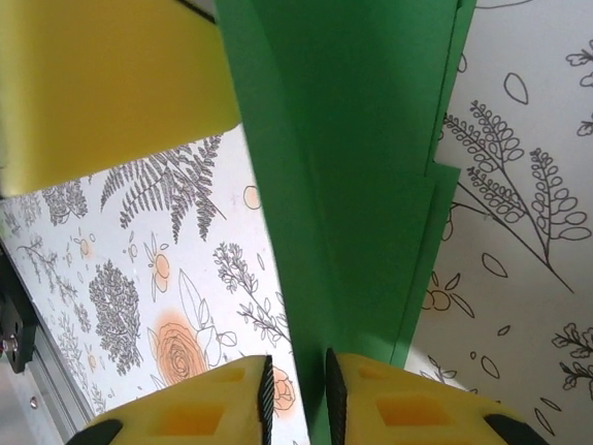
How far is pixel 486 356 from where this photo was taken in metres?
0.091

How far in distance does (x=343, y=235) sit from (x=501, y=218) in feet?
0.123

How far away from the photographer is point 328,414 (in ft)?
0.321

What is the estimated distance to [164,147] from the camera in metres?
0.066

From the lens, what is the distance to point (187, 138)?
2.69 inches

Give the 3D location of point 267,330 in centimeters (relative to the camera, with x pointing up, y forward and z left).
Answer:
(-3.7, 13.8, 1.0)

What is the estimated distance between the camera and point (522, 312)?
0.280 ft

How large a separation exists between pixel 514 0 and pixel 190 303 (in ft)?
0.477

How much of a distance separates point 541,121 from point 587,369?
0.163ft

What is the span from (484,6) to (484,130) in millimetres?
25

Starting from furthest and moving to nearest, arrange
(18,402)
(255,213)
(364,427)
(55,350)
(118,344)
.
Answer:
(18,402)
(55,350)
(118,344)
(255,213)
(364,427)

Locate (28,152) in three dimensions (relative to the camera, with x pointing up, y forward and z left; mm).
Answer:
(9, 53, 36)

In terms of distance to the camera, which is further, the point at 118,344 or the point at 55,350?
the point at 55,350

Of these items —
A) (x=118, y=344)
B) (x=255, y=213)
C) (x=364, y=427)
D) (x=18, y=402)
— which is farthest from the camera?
(x=18, y=402)

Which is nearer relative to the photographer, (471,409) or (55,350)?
(471,409)

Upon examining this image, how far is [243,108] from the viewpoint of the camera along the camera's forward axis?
0.074 m

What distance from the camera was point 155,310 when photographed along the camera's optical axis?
0.186m

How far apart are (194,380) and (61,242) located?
0.218 m

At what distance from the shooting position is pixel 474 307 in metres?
0.092

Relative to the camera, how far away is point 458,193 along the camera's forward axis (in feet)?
0.297

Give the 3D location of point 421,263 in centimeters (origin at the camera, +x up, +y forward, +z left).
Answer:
(-1.0, 9.8, -3.0)

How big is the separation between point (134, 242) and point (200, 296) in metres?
0.052

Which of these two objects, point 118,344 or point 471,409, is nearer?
point 471,409
